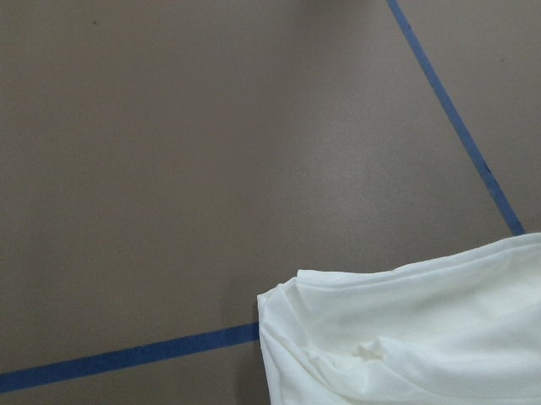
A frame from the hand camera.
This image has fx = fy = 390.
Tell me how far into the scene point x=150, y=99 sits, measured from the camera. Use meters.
roughly 0.308 meters
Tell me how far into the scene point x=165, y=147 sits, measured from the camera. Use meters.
roughly 0.288 meters
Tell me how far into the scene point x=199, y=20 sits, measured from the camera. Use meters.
roughly 0.352 meters
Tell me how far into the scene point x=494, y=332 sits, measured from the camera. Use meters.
roughly 0.234 meters
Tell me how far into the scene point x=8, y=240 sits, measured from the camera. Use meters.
roughly 0.249 meters
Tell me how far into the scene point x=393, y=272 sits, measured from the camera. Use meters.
roughly 0.248 meters
